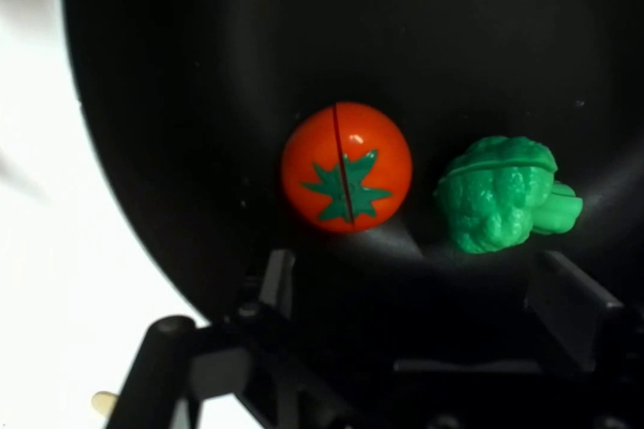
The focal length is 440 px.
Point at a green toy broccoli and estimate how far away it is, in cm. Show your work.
Pixel: (502, 198)
Edges: (491, 136), (520, 243)
Size in the image = sqrt((520 - 491)**2 + (243 - 136)**2) = 111 px
Real size ~ 4.9 cm
Distance from the camera = focal length * real size / size in the image = 440 * 4.9 / 111 = 19.4 cm
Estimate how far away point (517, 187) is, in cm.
17.8
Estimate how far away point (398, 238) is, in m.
0.241
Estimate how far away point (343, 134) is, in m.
0.184
